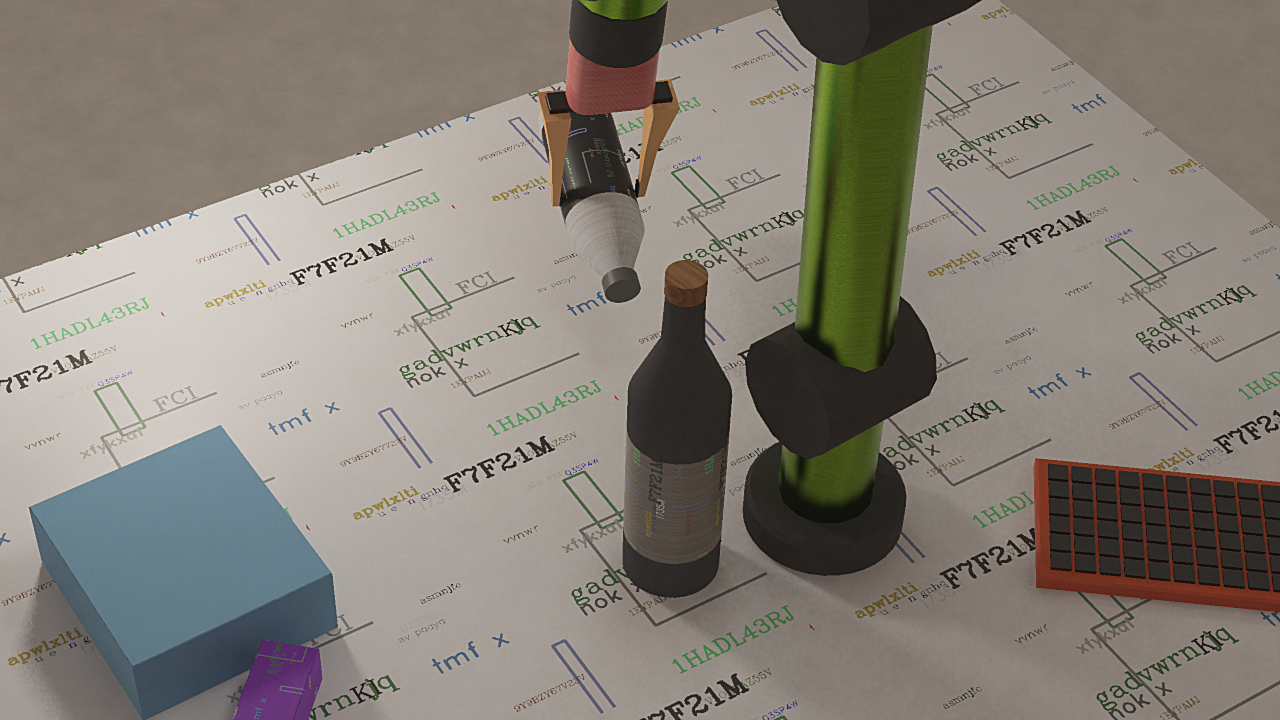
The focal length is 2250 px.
Question: How far is the bottle at [601, 203] away from the box at [183, 569]? (in feet)
Answer: 1.5 feet

Question: Depth estimate for the box at [183, 569], please. (in feet)
Answer: 5.4 feet

Question: is the spot at [145, 612] further away than 10 feet from cam
Reply YES or NO.
Answer: NO

Question: Which one is more in the foreground, the spot at [1143, 572] or the spot at [300, 50]?
Answer: the spot at [1143, 572]

Question: Give the depth of the bottle at [601, 203] relative to the camera. (in feet)
Answer: 6.1 feet

Question: What's the camera's distance to the spot at [1123, 22]? (in feet)
Answer: 11.5 feet

